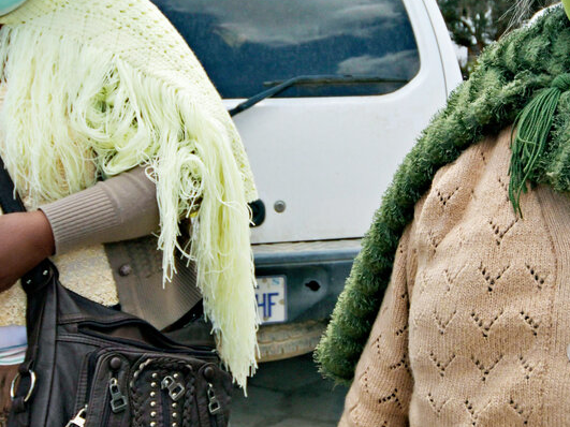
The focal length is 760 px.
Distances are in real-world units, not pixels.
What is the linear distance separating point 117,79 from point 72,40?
13cm

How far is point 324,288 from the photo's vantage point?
2.78 m

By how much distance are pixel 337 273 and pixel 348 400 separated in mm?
1381

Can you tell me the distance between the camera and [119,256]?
5.07 feet

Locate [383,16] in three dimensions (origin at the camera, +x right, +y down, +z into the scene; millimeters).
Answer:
(401, -799, 2980)

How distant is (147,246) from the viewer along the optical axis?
5.17ft

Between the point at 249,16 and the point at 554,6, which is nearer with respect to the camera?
the point at 554,6

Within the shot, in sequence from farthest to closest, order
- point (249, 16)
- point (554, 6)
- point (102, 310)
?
point (249, 16) > point (102, 310) > point (554, 6)

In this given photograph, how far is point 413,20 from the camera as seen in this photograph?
2.96 meters

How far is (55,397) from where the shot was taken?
1.39 metres

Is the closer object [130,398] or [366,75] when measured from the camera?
[130,398]

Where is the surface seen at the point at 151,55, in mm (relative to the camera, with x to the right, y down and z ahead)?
(-279, -339, 1607)

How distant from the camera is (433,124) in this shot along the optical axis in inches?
48.7

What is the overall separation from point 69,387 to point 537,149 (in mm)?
895

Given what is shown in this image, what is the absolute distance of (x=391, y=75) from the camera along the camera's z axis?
2.92 m

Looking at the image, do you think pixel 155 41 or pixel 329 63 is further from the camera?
pixel 329 63

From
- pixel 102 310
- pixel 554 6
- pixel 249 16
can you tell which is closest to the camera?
pixel 554 6

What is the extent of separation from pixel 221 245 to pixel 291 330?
1390 mm

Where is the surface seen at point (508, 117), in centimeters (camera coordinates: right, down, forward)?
(33, -14, 110)

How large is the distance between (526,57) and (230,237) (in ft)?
2.38

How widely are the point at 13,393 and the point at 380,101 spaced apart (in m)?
1.81

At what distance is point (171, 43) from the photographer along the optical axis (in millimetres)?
1666

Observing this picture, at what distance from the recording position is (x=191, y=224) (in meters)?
1.58
